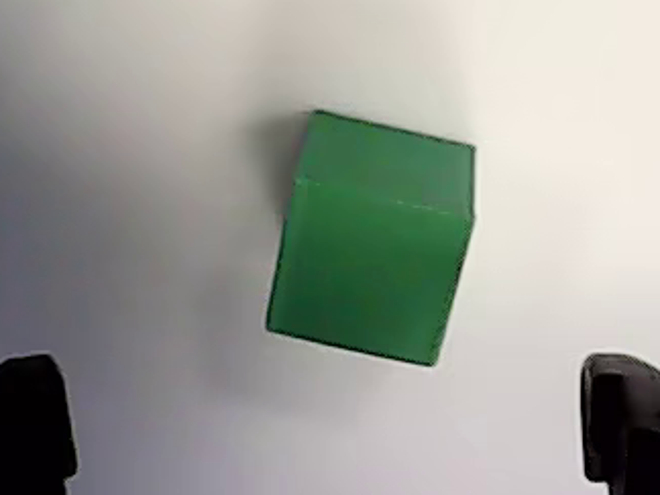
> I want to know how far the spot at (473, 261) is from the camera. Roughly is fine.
16 cm
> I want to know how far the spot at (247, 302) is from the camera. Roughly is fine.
16 cm
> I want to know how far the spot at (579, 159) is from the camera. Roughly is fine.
15 cm
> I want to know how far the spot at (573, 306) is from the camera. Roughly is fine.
16 cm
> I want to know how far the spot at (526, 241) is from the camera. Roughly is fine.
15 cm
